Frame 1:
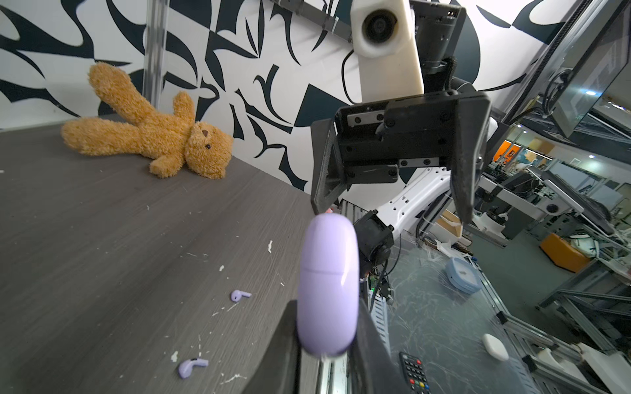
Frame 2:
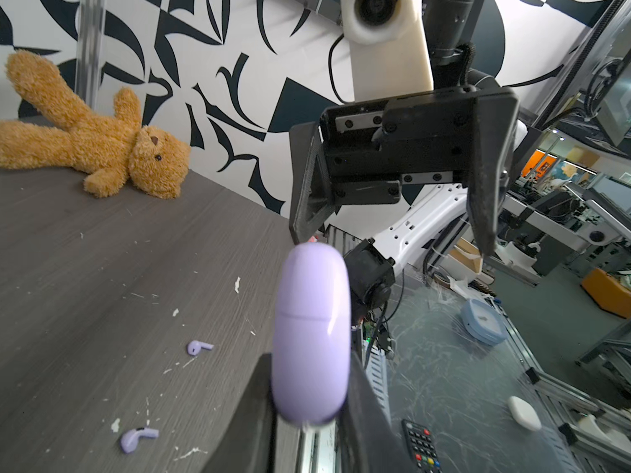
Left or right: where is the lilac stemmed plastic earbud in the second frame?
left
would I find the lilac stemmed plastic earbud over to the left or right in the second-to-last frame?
left
